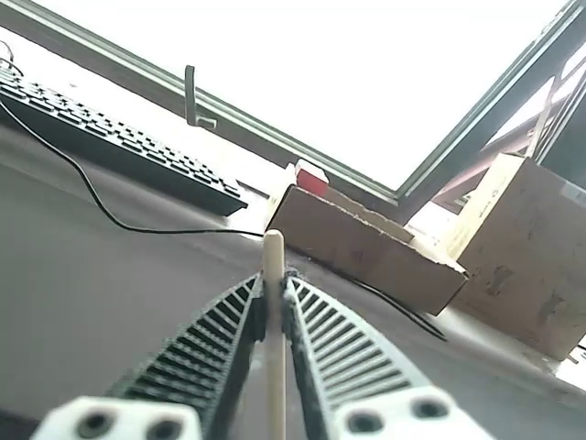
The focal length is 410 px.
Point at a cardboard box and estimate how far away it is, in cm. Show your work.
Location: (517, 237)
Edge pixels: (492, 325), (569, 182)
Size in pixels = √((569 − 492)² + (325 − 182)²) = 162 px
Physical size ≈ 18.0 cm
Depth = focal length × physical size / size in pixels = 410 × 18.0 / 162 = 45.6 cm
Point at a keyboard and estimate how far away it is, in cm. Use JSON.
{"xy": [82, 132], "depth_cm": 30.9}
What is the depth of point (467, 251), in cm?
46.9
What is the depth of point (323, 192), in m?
0.392
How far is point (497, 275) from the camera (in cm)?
47.3
